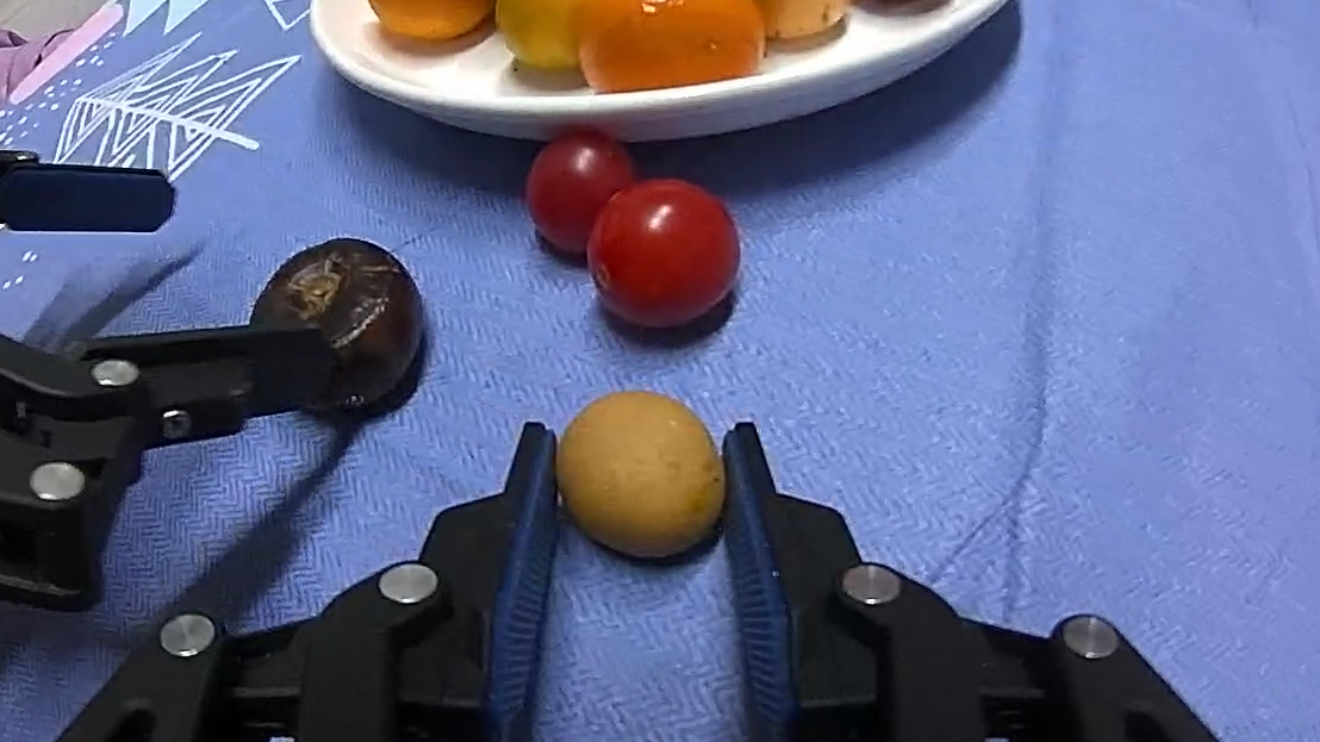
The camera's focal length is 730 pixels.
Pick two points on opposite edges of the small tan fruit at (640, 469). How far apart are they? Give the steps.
Actual span ≈ 2.8 cm
Opposite edges: (640, 391), (640, 561)
Span in pixels = 561 - 391 = 170 px
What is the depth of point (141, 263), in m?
0.20
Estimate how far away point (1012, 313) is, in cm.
14.4
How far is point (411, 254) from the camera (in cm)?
18.4
